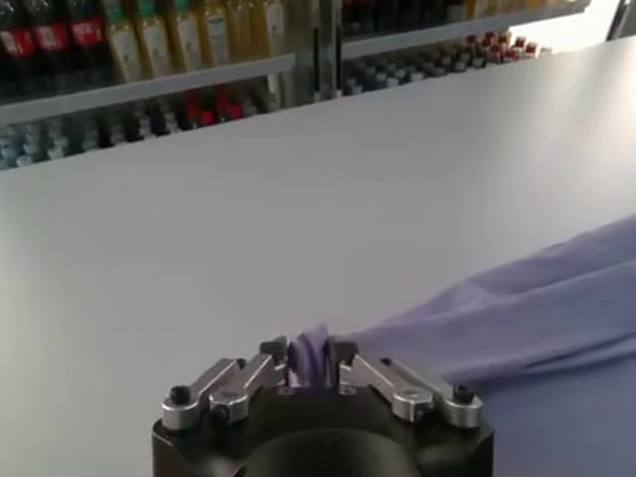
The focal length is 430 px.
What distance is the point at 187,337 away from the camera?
1.000 ft

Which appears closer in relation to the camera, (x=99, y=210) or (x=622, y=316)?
(x=622, y=316)

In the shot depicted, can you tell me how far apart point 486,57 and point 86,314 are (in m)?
1.479

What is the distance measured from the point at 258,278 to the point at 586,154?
1.329ft

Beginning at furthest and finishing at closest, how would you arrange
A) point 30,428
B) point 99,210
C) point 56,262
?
point 99,210
point 56,262
point 30,428

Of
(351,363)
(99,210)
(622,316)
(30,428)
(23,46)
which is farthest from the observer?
(23,46)

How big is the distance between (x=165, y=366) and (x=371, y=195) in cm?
26.3

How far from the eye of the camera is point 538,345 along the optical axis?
0.942 ft

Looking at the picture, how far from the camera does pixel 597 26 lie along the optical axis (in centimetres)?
150.0

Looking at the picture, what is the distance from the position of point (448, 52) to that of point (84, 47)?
115.3 centimetres

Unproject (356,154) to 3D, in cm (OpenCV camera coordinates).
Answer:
(4.5, -9.9, 51.5)

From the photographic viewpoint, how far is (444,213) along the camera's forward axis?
0.422 meters

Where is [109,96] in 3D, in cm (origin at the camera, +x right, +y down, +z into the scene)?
(-48.4, -32.9, 95.4)

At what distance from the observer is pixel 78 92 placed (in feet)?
3.026

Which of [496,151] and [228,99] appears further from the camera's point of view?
[228,99]

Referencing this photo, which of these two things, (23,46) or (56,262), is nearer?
(56,262)

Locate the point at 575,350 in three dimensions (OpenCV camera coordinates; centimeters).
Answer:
(16.3, 7.1, 28.4)

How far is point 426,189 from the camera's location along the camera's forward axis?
455mm

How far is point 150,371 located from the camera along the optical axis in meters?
0.282

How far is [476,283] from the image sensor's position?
32.5 centimetres

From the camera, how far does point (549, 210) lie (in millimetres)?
425

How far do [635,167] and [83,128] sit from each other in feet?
3.943

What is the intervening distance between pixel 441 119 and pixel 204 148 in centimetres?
31.6
